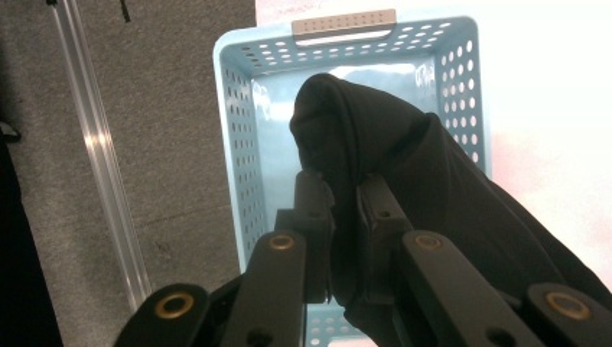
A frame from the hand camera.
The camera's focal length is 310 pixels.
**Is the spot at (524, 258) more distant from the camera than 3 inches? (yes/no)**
Yes.

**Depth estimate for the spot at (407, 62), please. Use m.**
Around 0.316 metres.

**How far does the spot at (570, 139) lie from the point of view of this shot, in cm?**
Around 32.3 centimetres.

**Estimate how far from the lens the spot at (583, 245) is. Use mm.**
Around 337 millimetres.

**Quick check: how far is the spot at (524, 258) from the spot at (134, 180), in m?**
Around 1.099 metres.

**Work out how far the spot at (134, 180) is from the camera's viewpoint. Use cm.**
Around 101.2 centimetres.

